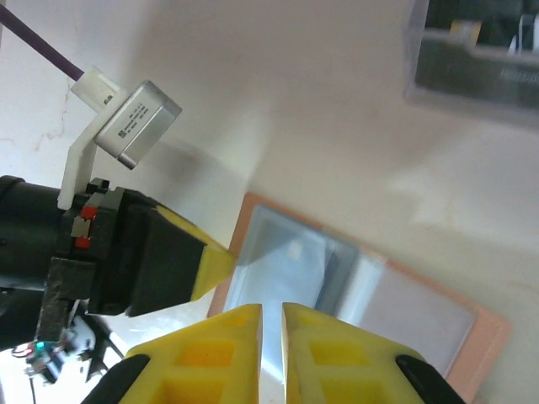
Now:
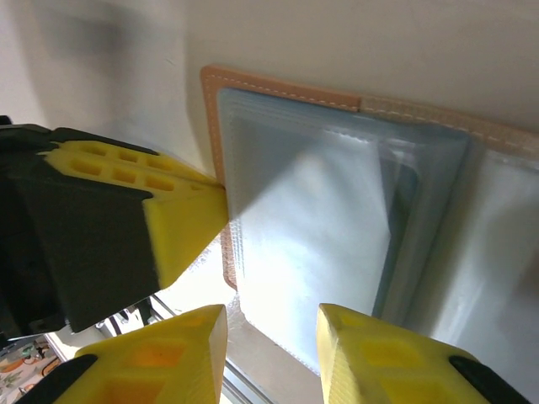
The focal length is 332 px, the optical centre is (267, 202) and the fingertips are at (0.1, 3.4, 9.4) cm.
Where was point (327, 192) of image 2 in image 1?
[301, 261]
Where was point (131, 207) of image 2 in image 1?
[197, 248]
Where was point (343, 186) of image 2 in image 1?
[308, 256]
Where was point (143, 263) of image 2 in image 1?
[188, 282]
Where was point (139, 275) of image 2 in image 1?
[183, 289]
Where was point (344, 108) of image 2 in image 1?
[315, 227]
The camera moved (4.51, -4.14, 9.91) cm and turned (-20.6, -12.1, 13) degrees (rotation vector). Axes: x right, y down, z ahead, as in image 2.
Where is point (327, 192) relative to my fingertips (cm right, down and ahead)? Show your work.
Same point in image 1: (301, 261)
Lens distortion: small
With the camera's turn undone = (301, 261) rotated by (20.6, 12.1, -13) degrees = (374, 123)
Parallax in y = 123 − 192 = -69 px
Pixels from centre = 123 − 202 = -79 px
Depth = (focal length × move down − pixels from centre × move ahead) / parallax = (332 × (-4.14) − (-79) × 9.91) / (-69) = (-1374.48 − (-782.89)) / (-69) = -591.59 / (-69) = 8.6 cm
Right of the camera = (x − centre x) × depth / focal length = (327 − 267) × 8.6 / 332 = 1.6 cm
Down from the camera = (y − centre y) × depth / focal length = (192 − 202) × 8.6 / 332 = -0.3 cm
From the fingertips = (right, down, depth) − fingertips = (1.6, -0.3, 8.6) − (0.1, 3.4, 9.4) = (1.5, -3.7, -0.8) cm
Between the fingers? no
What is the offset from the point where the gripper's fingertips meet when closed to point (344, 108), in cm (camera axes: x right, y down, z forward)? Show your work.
Same point in image 1: (315, 227)
Lens distortion: small
With the camera's turn undone = (315, 227) rotated by (20.6, 12.1, -13) degrees = (385, 82)
Parallax in x = 385 − 344 = 41 px
Pixels from centre = 385 − 267 = 118 px
Depth = (focal length × move right − pixels from centre × move ahead) / parallax = (332 × 4.51 − 118 × 9.91) / 41 = (1497.32 − 1169.38) / 41 = 327.94 / 41 = 8.0 cm
Right of the camera = (x − centre x) × depth / focal length = (344 − 267) × 8.0 / 332 = 1.9 cm
Down from the camera = (y − centre y) × depth / focal length = (108 − 202) × 8.0 / 332 = -2.3 cm
From the fingertips = (right, down, depth) − fingertips = (1.9, -2.3, 8.0) − (0.1, 3.4, 9.4) = (1.8, -5.7, -1.4) cm
Between the fingers? no
